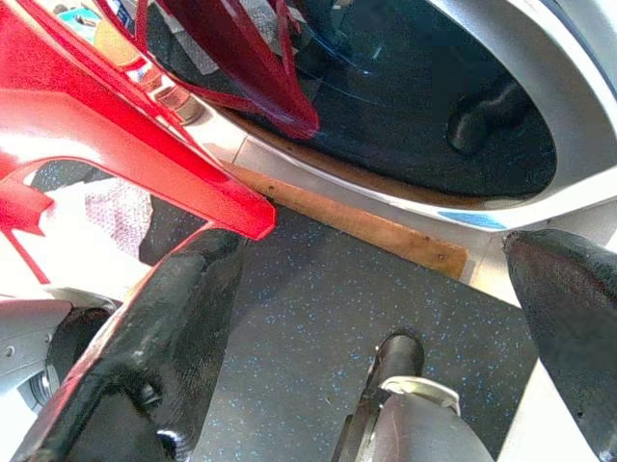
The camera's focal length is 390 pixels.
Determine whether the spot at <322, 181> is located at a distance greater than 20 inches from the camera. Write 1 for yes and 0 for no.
1
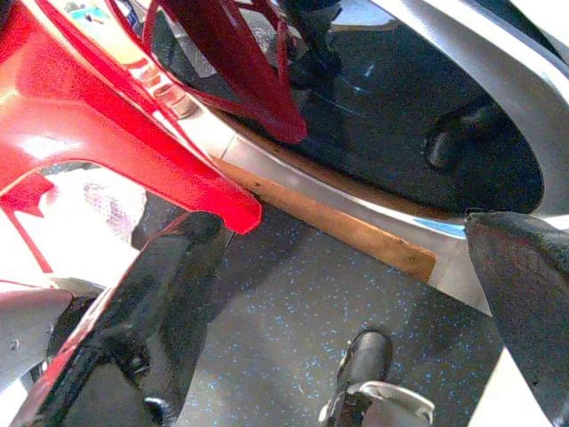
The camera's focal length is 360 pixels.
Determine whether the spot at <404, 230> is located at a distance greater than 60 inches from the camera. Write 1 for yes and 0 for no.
0
